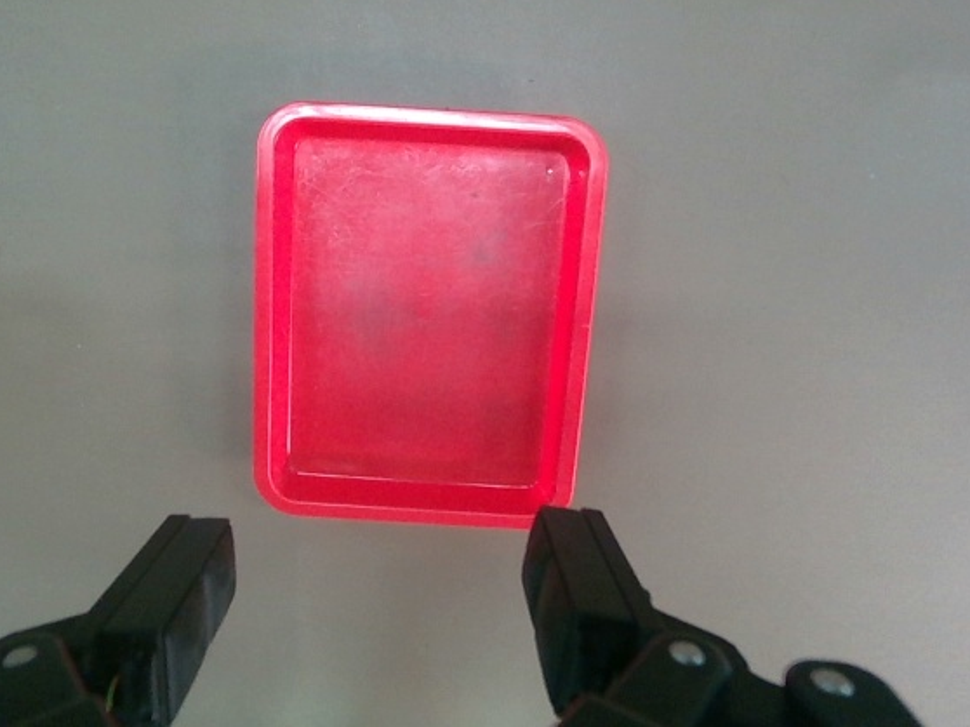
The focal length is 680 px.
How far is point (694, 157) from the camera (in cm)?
53.4
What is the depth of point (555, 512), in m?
0.183
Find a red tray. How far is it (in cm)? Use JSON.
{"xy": [426, 258], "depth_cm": 55.2}
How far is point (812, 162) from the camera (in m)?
0.533
